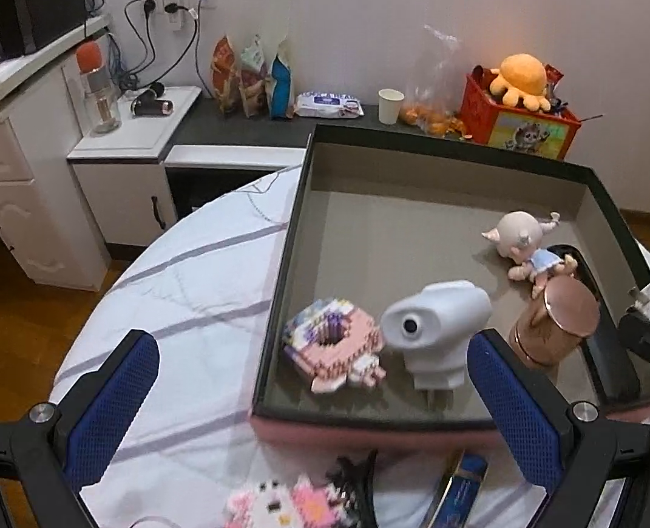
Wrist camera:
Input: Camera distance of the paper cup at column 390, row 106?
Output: Its depth is about 39.0 inches.
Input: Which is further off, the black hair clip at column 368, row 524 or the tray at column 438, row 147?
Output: The tray is further away.
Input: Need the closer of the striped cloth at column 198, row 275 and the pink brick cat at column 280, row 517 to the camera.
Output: The pink brick cat, I think.
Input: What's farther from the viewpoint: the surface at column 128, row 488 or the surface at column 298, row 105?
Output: The surface at column 298, row 105, I'd say.
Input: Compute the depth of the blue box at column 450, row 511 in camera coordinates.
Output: Roughly 6.3 inches from the viewpoint.
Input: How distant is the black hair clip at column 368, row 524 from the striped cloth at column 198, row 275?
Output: My estimate is 7.9 inches.
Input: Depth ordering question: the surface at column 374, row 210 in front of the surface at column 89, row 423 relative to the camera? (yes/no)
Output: no
